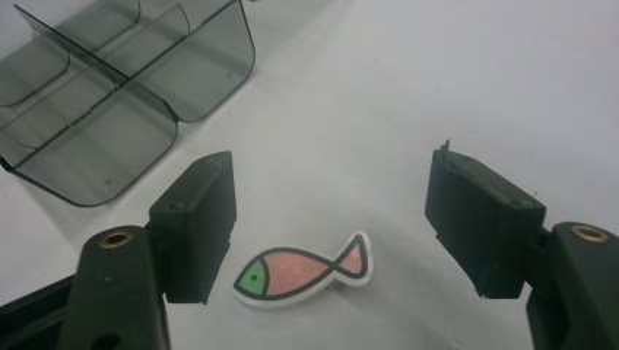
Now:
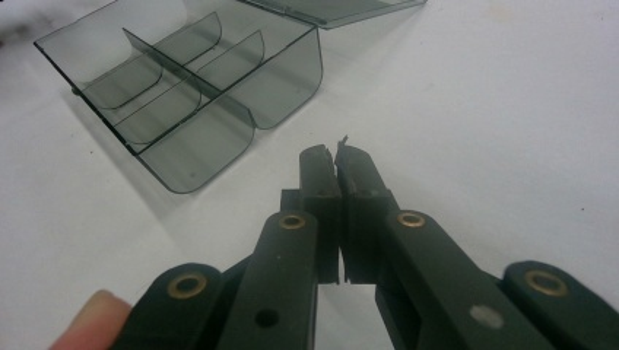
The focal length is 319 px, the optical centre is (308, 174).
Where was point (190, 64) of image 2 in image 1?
[104, 47]
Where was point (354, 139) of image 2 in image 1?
[294, 128]
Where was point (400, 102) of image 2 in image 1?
[344, 82]
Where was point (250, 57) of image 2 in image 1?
[173, 35]
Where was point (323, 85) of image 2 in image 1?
[257, 66]
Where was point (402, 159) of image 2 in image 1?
[346, 148]
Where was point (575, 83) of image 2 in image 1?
[525, 53]
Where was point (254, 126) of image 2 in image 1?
[176, 119]
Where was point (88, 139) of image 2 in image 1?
out of view
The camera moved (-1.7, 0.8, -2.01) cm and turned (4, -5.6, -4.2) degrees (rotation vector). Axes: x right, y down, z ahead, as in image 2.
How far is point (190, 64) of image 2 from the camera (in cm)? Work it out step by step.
Match in image 1: (104, 47)
Lens distortion: small
With the camera's turn undone = (104, 47) rotated by (-4, 5.6, 4.2) degrees = (158, 66)
Parallax in x = 158 - 190 = -32 px
Pixels from centre = 158 - 308 = -150 px
Depth = (focal length · move right - pixels from centre · move ahead) / parallax = (319 · (-1.7) - (-150) · (-2.01)) / (-32) = (-542.3 - 301.5) / (-32) = -843.8 / (-32) = 26.4 cm
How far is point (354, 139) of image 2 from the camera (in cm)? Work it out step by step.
Match in image 1: (294, 128)
Lens distortion: small
With the camera's turn undone = (294, 128) rotated by (-4, 5.6, 4.2) degrees = (328, 151)
Parallax in x = 328 - 354 = -26 px
Pixels from centre = 328 - 308 = 20 px
Depth = (focal length · move right - pixels from centre · move ahead) / parallax = (319 · (-1.7) - 20 · (-2.01)) / (-26) = (-542.3 - (-40.2)) / (-26) = -502.1 / (-26) = 19.3 cm
